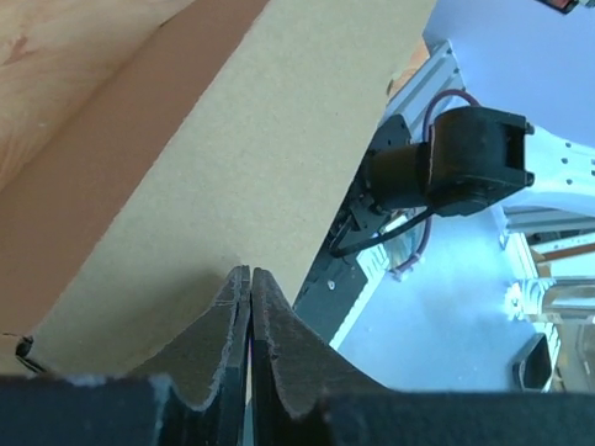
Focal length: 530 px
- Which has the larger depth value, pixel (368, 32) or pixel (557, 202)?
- Pixel (557, 202).
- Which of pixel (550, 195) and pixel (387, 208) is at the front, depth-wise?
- Pixel (550, 195).
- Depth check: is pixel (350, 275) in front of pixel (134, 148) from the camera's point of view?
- No.
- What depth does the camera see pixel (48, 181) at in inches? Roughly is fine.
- 9 in.
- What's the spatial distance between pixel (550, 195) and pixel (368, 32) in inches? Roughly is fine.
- 12 in.
